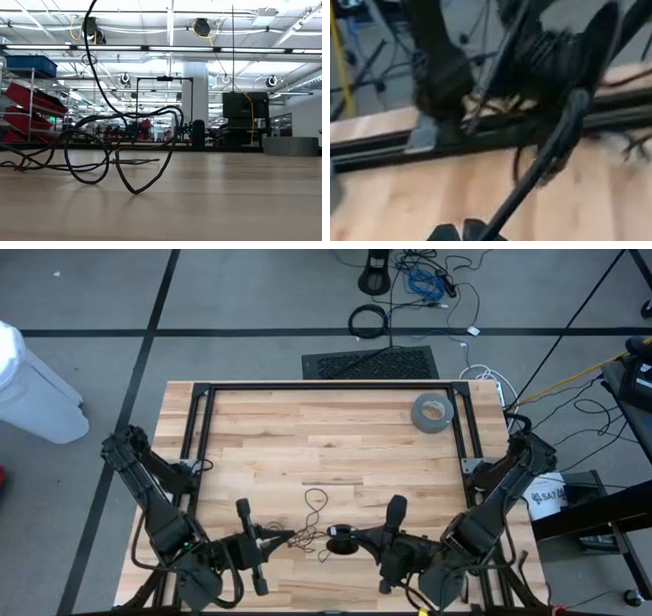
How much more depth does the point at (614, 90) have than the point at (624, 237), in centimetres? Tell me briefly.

By about 23.8 cm.

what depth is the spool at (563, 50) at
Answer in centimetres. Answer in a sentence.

The spool at (563, 50) sits about 18.3 cm away.

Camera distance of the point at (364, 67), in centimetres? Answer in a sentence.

The depth is 299.1 cm.

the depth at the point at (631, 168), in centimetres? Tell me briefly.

Estimated at 61.6 cm.

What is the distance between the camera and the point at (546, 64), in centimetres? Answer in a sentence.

That's 17.8 cm.

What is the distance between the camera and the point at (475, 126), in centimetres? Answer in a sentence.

The point at (475, 126) sits about 73.7 cm away.

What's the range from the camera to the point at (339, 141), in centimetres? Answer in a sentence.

The camera is 85.3 cm from the point at (339, 141).

